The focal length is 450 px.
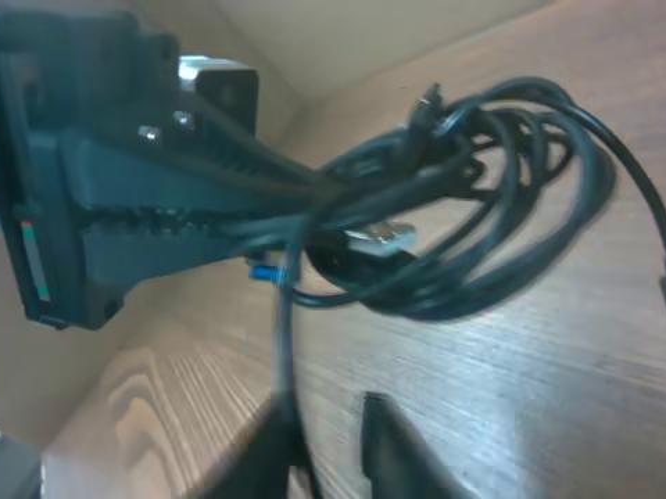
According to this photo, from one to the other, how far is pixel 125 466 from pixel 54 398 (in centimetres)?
31.6

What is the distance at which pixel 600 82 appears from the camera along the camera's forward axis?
35.3cm

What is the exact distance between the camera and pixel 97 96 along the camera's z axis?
13.3 cm

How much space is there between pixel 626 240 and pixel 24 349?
80.6 centimetres

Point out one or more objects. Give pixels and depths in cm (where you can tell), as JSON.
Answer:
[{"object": "cables", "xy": [476, 208]}, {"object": "silver plug", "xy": [378, 239]}, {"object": "table", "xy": [615, 415], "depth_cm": 20.6}]

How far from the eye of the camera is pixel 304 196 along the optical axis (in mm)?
139

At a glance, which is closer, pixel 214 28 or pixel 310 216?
pixel 310 216

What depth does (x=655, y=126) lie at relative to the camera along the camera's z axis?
29.0 centimetres

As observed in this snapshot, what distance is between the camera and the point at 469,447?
0.802 feet

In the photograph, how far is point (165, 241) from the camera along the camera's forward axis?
0.136 metres

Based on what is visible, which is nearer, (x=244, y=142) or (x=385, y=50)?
(x=244, y=142)

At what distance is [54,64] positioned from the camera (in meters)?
0.125

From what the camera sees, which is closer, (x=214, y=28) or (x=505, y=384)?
(x=505, y=384)

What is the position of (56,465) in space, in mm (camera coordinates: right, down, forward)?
(-405, 316, 653)

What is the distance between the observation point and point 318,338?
399 millimetres

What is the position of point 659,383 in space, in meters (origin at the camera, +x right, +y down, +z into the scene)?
(0.148, 0.061, 0.202)

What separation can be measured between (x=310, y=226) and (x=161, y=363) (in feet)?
1.822

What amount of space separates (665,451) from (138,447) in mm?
505
